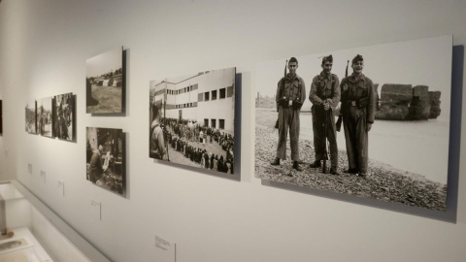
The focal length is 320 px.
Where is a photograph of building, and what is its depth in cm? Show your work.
Pixel: (194, 119)
Opposite edges: (193, 74), (196, 166)
Size in the image = sqrt((196 - 193)^2 + (166 - 74)^2) = 92 px
Real size: about 50.5 cm
Distance = focal length * real size / size in the image = 320 * 50.5 / 92 = 175.7 cm
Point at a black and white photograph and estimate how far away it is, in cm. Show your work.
Pixel: (358, 121)
Opposite edges: (255, 121), (448, 121)
Size in the image = 448 - 255 = 193 px
Real size: about 69.8 cm
Distance = focal length * real size / size in the image = 320 * 69.8 / 193 = 115.7 cm
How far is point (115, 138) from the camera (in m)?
2.454
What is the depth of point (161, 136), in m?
1.990
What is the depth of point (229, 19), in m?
1.627
